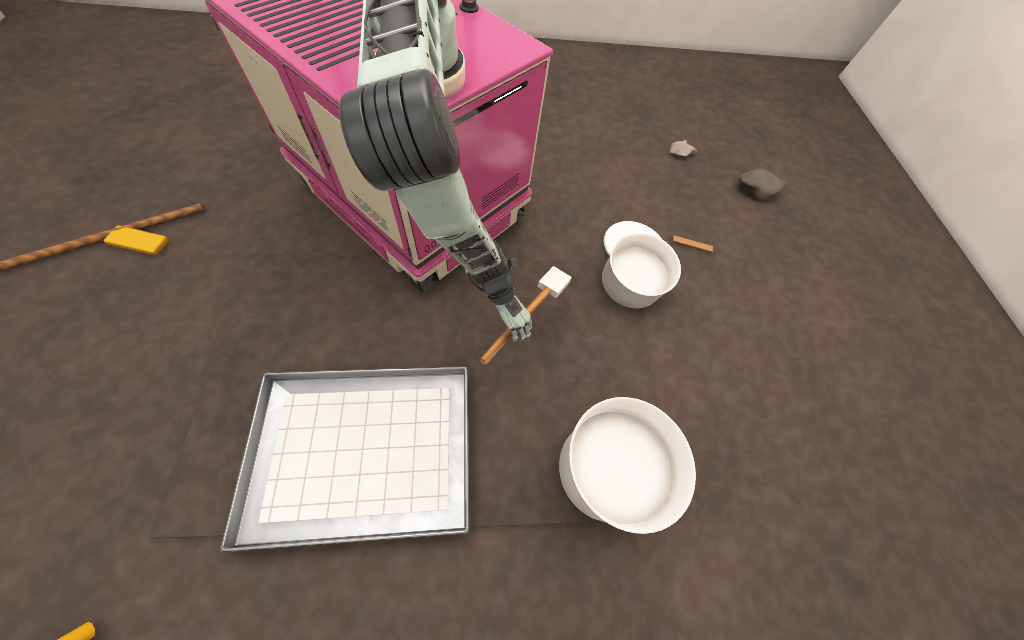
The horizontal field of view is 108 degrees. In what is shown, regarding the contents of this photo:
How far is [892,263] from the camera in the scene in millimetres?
1536

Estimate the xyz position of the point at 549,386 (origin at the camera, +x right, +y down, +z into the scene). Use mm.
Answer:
(118, 209, 1169)

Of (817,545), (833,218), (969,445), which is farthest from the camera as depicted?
(833,218)

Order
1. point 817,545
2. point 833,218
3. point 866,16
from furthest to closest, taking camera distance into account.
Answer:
point 866,16
point 833,218
point 817,545

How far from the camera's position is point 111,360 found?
1105 mm

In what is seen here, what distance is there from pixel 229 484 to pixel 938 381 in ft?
7.42

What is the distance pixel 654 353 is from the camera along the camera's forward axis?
1.26 m

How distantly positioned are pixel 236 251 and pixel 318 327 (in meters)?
0.45

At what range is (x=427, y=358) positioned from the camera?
1.18 m

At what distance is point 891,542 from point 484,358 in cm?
126.4

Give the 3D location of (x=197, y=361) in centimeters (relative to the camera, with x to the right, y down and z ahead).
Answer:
(-94.8, 12.5, 112.4)

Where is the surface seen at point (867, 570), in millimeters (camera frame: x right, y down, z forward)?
(967, 681, 1014)

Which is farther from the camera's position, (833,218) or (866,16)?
(866,16)

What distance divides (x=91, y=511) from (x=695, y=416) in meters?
1.66

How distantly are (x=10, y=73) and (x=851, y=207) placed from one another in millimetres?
3751

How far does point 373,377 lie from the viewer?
1132 millimetres

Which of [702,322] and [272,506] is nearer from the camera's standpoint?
[272,506]

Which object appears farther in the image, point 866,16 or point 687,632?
point 866,16

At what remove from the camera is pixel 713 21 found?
205.3 cm

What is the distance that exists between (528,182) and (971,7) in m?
2.10

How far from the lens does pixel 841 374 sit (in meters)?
1.28

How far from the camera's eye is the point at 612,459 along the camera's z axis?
96.0cm

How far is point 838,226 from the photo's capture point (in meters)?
1.61
